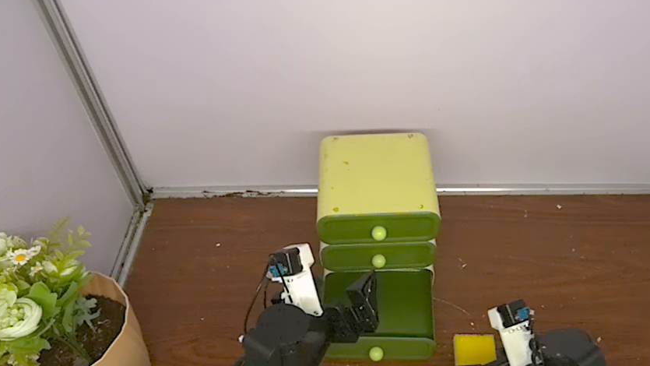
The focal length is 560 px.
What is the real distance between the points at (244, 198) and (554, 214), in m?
0.677
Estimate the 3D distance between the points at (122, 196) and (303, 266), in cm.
72.0
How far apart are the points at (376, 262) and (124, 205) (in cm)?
63.3
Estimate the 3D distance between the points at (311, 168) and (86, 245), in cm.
38.0
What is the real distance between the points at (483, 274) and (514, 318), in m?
0.368
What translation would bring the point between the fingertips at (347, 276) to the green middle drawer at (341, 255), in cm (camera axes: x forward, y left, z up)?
16.6, 1.9, 2.6
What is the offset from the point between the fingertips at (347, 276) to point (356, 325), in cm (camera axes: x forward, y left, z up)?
-7.7, -1.5, -5.9
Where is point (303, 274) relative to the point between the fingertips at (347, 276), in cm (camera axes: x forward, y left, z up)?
-10.3, 5.0, 0.9
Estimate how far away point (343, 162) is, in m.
0.966
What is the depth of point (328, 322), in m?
0.716
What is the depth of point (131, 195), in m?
1.245
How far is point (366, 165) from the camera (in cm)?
96.7
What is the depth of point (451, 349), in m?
0.990
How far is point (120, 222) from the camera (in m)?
1.236
